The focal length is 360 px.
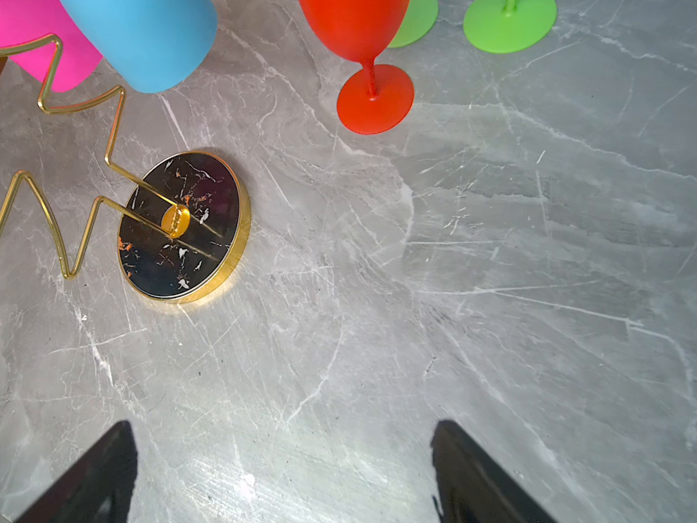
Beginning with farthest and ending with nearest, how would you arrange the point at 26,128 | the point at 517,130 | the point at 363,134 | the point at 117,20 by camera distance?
the point at 26,128
the point at 363,134
the point at 517,130
the point at 117,20

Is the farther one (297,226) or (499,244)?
(297,226)

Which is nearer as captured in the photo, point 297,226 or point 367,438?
point 367,438

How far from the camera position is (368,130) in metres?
0.352

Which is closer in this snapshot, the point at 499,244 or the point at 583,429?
the point at 583,429

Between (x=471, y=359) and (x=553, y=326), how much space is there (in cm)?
5.9

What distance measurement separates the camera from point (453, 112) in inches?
13.41

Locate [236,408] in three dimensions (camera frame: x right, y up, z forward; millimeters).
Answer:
(-101, -121, 314)

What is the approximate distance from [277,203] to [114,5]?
204 millimetres

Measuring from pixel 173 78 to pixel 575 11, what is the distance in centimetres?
34.7

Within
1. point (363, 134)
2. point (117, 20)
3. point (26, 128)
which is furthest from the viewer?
point (26, 128)

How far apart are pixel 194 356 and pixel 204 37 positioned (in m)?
0.259

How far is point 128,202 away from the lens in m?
0.367

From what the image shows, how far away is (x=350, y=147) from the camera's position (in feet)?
1.157

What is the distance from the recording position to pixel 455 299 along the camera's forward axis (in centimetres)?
30.4

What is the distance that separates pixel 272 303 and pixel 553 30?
33.7cm

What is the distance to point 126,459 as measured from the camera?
0.277 feet

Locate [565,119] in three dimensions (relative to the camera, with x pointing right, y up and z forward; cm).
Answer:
(17.1, 10.9, 32.1)

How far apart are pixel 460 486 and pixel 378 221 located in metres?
0.253

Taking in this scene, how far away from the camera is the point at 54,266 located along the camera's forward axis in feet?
1.293

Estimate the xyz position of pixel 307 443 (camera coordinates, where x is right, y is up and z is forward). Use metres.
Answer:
(-0.036, -0.136, 0.298)

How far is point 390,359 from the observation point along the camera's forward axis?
302 mm

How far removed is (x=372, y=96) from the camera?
35.2 centimetres
